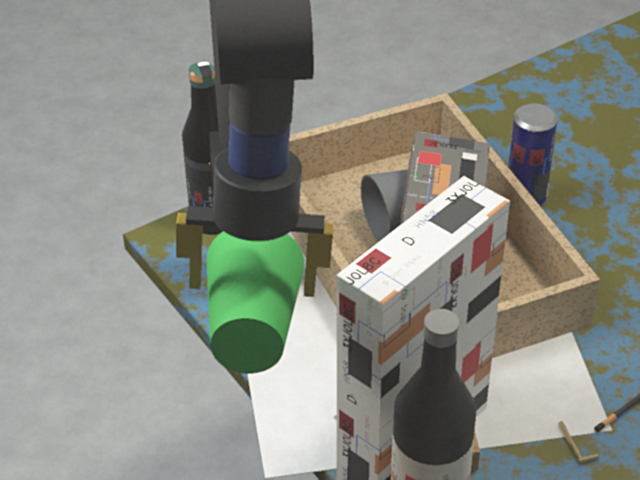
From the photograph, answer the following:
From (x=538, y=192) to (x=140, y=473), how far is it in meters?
1.09

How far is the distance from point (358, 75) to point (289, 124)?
7.690 feet

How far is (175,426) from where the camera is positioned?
8.466 feet

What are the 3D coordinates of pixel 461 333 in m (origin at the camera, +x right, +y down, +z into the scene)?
(0.140, 0.092, 1.366)

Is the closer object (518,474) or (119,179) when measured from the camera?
(518,474)

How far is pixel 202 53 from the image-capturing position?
3.46 meters

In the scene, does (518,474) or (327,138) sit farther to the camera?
(327,138)

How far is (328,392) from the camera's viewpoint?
60.26 inches

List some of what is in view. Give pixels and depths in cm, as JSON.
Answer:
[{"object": "cup", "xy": [251, 300], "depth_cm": 114.0}, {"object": "hex key", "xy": [574, 446], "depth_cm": 146.5}]

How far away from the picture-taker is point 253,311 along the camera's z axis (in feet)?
3.71

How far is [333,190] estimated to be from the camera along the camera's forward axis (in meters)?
1.78

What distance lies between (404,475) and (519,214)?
0.48m

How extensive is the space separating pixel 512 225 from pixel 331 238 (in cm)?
61.1

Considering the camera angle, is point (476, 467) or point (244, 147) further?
point (476, 467)

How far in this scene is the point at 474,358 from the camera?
1421mm

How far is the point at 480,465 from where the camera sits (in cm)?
145.6

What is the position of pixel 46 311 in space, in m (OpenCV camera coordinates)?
(-0.555, 0.145, 2.804)

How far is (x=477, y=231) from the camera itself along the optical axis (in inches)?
50.59
